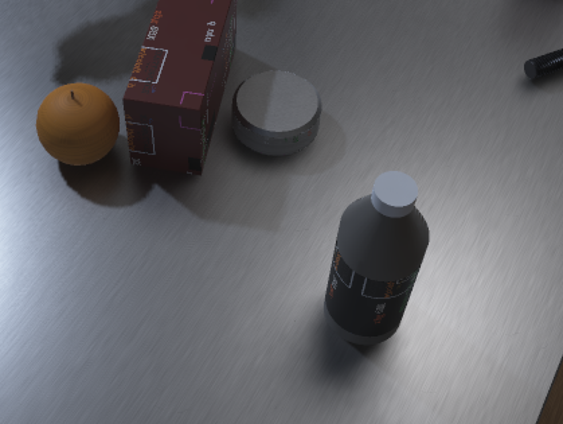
**Question:** Report the depth value at the box at pixel 182,73.
**Answer:** 29.6 inches

**Question:** Check if pixel 354,276 is closer to camera than pixel 50,143.
**Answer:** yes

**Question:** What's the z-distance of pixel 164,164 from the camera?
**Answer:** 31.5 inches

**Question:** Which is nearer to us in this shot, pixel 147,94 or pixel 350,12?
**Answer:** pixel 147,94

**Question:** From the camera, how far is pixel 242,144?
**Answer:** 32.6 inches

**Question:** Need depth of pixel 97,101 from the camera.
**Answer:** 30.1 inches

